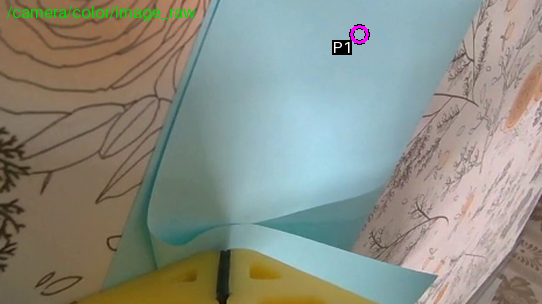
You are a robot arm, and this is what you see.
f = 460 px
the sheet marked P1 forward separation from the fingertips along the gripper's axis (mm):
24
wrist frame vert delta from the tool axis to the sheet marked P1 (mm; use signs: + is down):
-43
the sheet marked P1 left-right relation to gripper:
right
